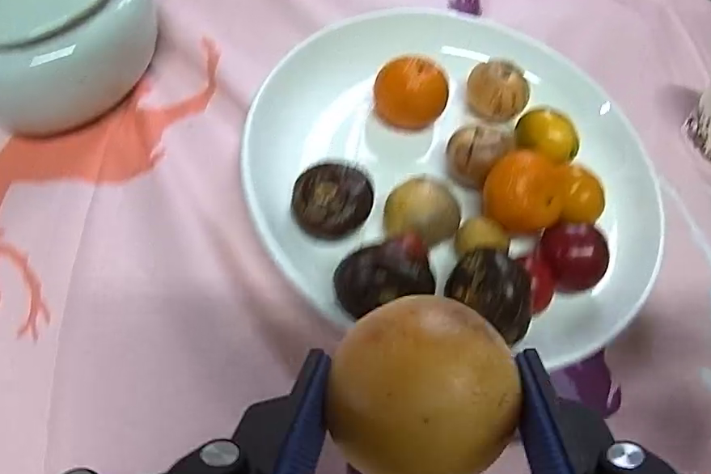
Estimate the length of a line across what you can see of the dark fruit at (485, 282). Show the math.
Actual size ≈ 4.5 cm
Endpoints: (457, 260), (531, 318)
Size in the image = √((531 − 457)² + (318 − 260)²) = 94 px
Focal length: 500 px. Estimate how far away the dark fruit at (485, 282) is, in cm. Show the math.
Depth = focal length × actual size ÷ size in the image = 500 × 4.5 ÷ 94 = 23.9 cm
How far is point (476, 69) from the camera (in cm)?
31.3
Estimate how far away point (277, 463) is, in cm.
8.0
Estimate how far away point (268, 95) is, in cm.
26.7
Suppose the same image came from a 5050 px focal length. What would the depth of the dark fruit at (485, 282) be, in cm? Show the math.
Depth = focal length × actual size ÷ size in the image = 5050 × 4.5 ÷ 94 = 241.8 cm
